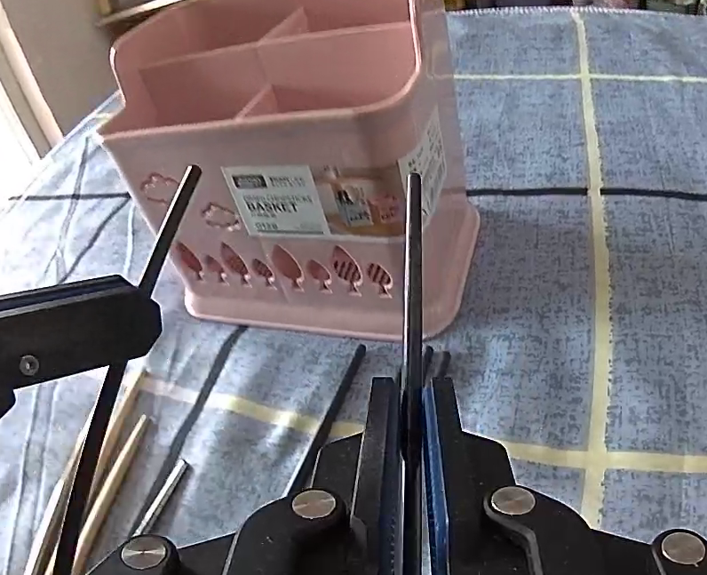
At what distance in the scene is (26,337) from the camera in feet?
0.35

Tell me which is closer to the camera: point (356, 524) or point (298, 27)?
point (356, 524)

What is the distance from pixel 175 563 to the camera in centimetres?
7.0

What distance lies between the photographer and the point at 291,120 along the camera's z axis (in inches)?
6.79

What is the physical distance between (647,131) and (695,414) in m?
0.20

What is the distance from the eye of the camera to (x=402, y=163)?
0.18m

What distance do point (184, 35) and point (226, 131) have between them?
11.2cm

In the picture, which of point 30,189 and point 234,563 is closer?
point 234,563

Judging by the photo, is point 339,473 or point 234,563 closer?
point 234,563

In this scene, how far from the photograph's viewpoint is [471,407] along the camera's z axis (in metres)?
0.20

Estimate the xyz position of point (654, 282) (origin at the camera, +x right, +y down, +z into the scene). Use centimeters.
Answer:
(13.2, -0.1, 21.5)

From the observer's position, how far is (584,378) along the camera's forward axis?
0.644 feet

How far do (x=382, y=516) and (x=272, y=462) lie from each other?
140 mm

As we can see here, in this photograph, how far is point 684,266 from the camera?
8.53 inches

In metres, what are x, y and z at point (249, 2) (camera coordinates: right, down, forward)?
(-0.054, -0.139, 0.241)

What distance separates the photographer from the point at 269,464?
0.21m

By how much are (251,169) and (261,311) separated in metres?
0.08

